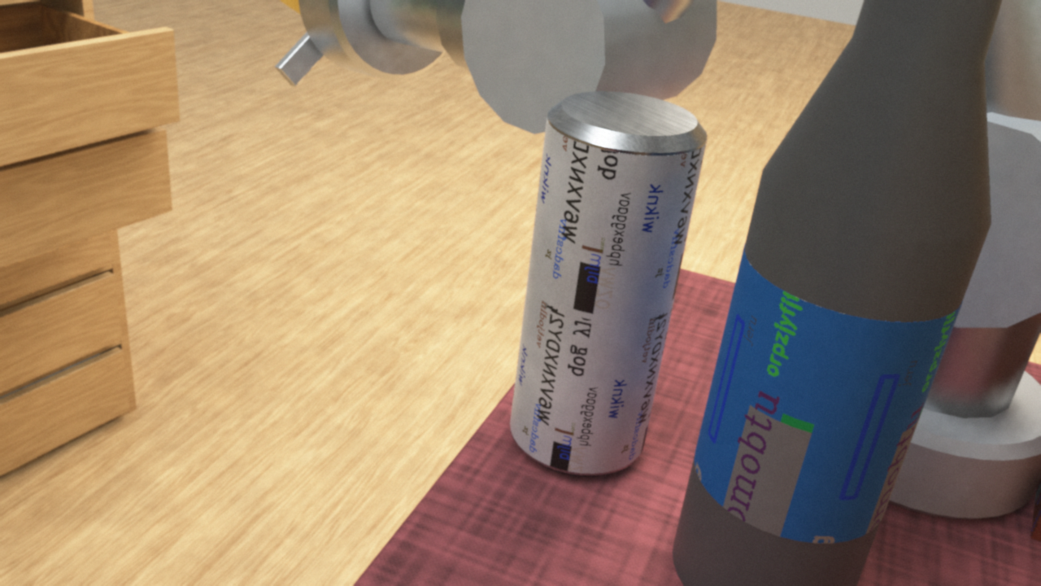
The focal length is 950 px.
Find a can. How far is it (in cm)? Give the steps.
Pixel: (603, 277)
Edge pixels: (558, 472), (634, 94)
Apparent size = sqrt((634 - 558)^2 + (472 - 94)^2) = 386 px
Physical size: about 13.8 cm
Distance from the camera = focal length * physical size / apparent size = 950 * 13.8 / 386 = 34.0 cm
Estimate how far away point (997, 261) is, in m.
0.312
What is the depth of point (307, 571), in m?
1.105
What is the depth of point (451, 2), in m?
0.409
